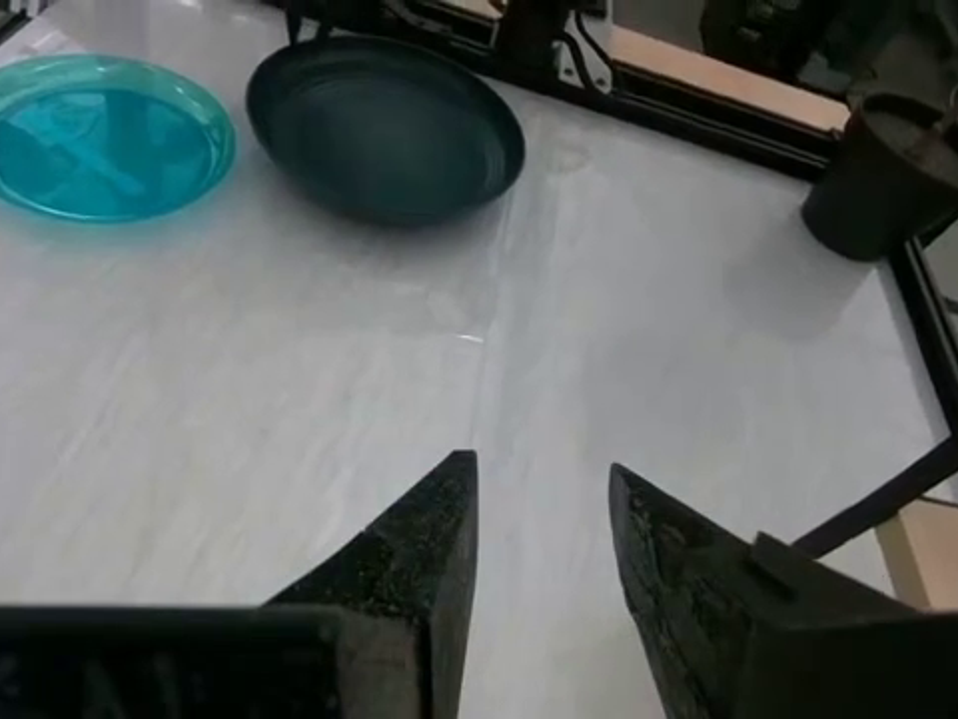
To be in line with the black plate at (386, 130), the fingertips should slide 7.6 cm to the left.
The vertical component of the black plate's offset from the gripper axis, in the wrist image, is 4.9 cm up.
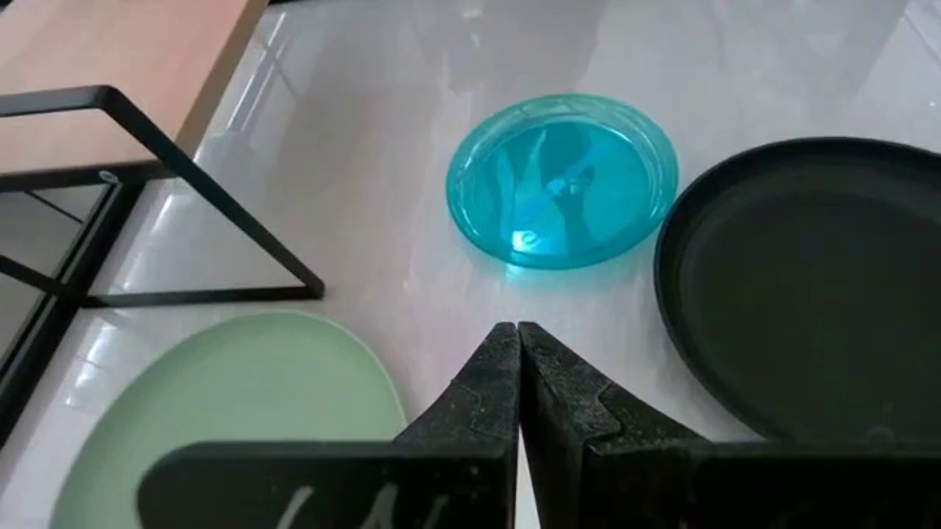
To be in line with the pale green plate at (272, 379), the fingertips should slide 13.8 cm to the left.
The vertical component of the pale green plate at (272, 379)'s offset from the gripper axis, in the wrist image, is 11.2 cm down.
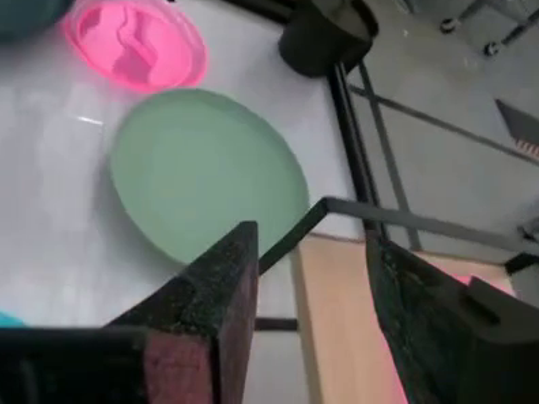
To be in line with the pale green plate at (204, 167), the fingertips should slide 6.9 cm to the left.
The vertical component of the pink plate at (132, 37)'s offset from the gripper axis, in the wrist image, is 1.4 cm up.
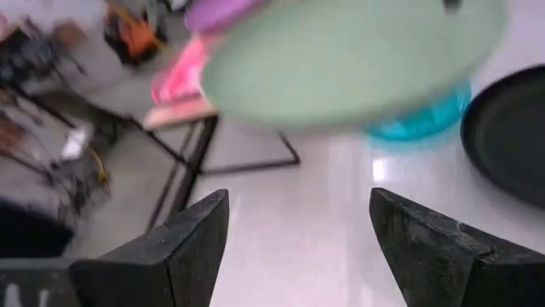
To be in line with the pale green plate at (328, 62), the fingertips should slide 3.0 cm to the right.
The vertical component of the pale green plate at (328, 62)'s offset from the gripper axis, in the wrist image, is 5.1 cm up.
